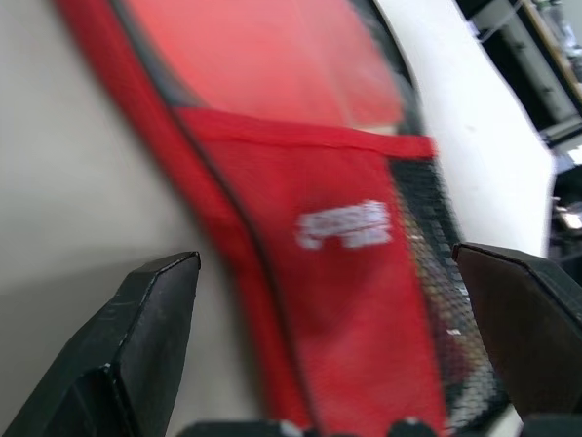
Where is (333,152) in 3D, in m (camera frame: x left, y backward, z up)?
(-0.016, -0.141, 0.024)

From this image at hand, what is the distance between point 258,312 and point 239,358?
14 millimetres

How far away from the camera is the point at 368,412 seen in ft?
0.369

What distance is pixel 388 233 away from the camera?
146mm

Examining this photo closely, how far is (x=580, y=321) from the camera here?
0.062 meters

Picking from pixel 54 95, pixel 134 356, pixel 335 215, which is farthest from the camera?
pixel 335 215

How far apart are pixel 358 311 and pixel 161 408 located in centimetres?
6.8

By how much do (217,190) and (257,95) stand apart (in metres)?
0.048

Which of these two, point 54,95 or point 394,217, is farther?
point 394,217

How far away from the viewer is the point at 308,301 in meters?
0.110

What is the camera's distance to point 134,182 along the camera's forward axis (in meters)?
0.102

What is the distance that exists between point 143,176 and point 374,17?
199 mm

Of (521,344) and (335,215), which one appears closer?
(521,344)

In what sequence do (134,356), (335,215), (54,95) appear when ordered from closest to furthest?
1. (134,356)
2. (54,95)
3. (335,215)

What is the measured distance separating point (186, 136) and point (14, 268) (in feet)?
0.175

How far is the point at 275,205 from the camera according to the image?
0.376ft

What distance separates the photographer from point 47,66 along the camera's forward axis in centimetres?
10.0

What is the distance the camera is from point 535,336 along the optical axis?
0.071 m

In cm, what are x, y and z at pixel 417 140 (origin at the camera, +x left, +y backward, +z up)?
(-6.7, -20.3, 4.1)

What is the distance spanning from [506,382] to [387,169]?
0.335ft

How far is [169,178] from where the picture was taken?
0.108 metres

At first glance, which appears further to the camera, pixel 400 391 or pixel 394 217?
pixel 394 217

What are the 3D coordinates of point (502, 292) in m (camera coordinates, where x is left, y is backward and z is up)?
(-0.047, -0.083, -0.016)
